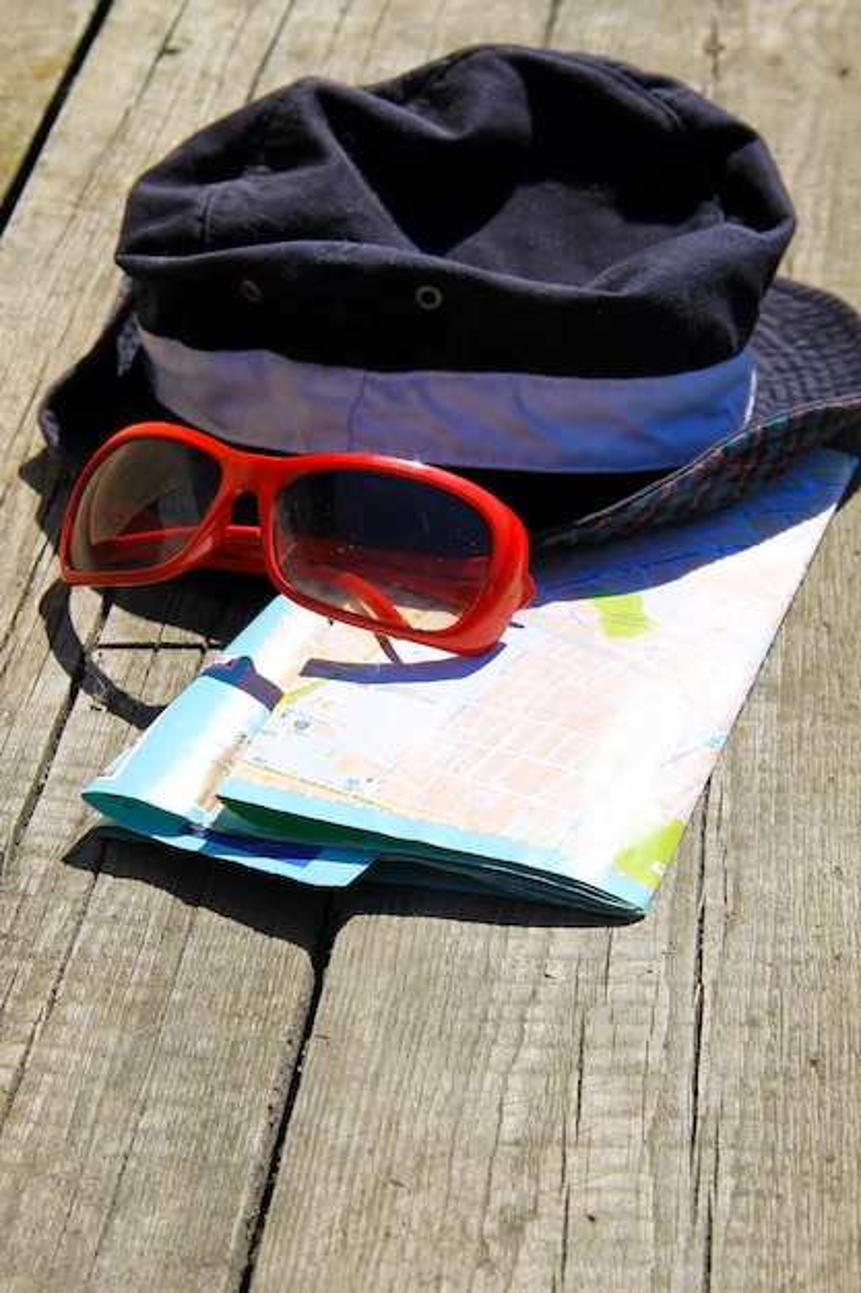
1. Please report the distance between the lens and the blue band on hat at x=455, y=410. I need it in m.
roughly 0.746 m
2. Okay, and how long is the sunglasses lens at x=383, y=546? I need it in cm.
roughly 6.2 cm
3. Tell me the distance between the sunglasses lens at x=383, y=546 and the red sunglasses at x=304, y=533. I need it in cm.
roughly 2.3 cm
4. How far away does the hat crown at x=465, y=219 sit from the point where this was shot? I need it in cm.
roughly 80.8 cm
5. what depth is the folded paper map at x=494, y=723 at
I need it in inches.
roughly 27.1 in
